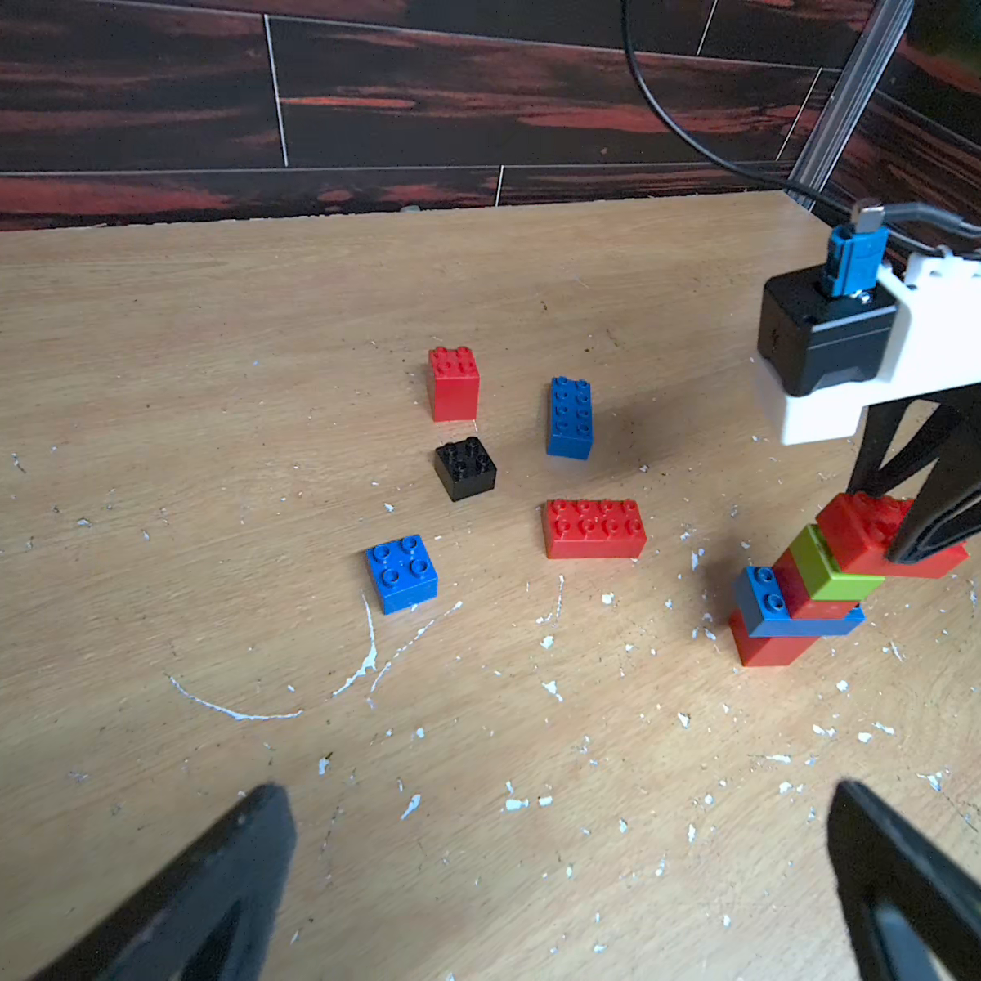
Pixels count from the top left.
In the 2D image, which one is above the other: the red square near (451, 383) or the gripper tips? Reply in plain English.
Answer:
In the 2D image, the red square near (451, 383) is above the gripper tips.
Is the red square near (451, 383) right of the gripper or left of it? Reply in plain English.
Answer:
left
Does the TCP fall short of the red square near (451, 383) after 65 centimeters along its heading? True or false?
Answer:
false
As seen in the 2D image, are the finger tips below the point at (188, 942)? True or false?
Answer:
false
